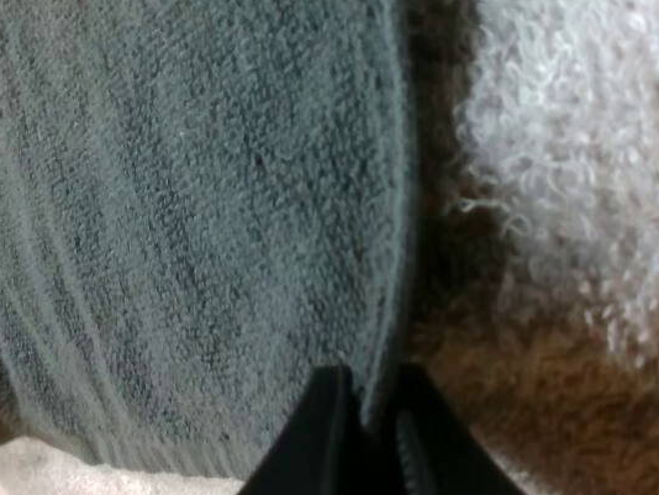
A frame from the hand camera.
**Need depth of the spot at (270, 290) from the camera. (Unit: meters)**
About 0.136 meters from the camera.

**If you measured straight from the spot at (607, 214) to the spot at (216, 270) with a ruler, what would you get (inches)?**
Looks like 3.2 inches.

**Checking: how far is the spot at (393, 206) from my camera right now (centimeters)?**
Depth: 11.0 centimeters.

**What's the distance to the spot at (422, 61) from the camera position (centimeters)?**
Looks like 10.3 centimeters.

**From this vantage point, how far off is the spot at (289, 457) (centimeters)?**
Roughly 7.6 centimeters from the viewpoint.

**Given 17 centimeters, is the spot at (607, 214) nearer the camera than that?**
yes

